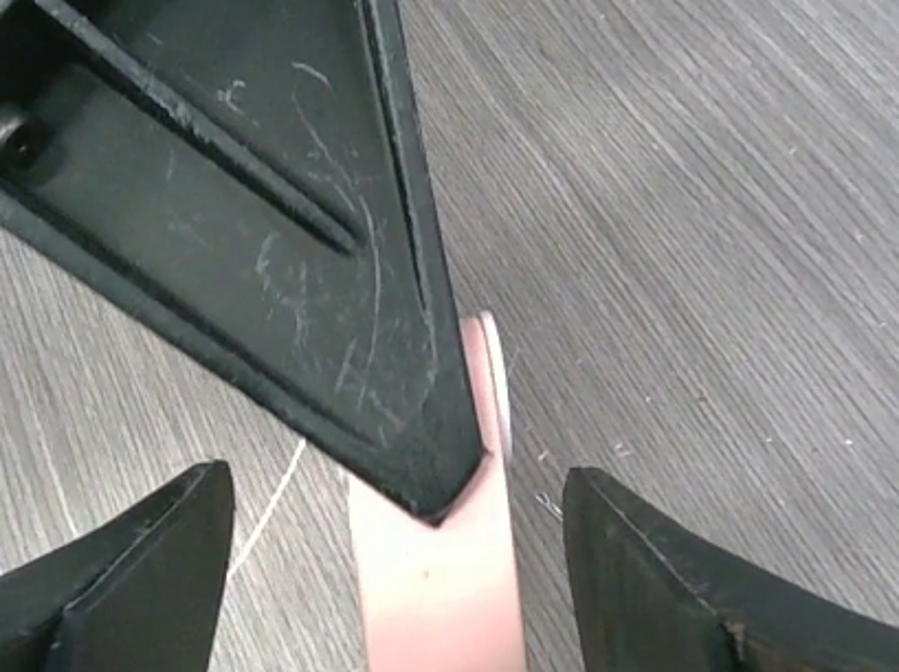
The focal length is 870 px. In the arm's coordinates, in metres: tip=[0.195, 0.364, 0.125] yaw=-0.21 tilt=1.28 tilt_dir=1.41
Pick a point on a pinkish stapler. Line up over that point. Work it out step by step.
Pinkish stapler: at (442, 657)
Where the gripper would land: (395, 484)
Error right in the image ≈ 0.011 m
Error up in the image ≈ -0.030 m
Image right, in the arm's axes = (cos(yaw), sin(yaw)) = (cos(-0.21), sin(-0.21)) = (0.978, -0.208)
Image up, in the arm's axes = (-sin(yaw), cos(yaw)) = (0.208, 0.978)
Move = error right × image right + error up × image up = 0.011 × (0.978, -0.208) + (-0.030) × (0.208, 0.978) = (0.005, -0.032) m
Goal = tip + move = (0.195, 0.364) + (0.005, -0.032) = (0.200, 0.332) m
Distance to move = √(0.005² + (-0.032)²) = 0.032 m
Lined up before the move (within 0.02 m)? 0.032 ≥ 0.02, so no
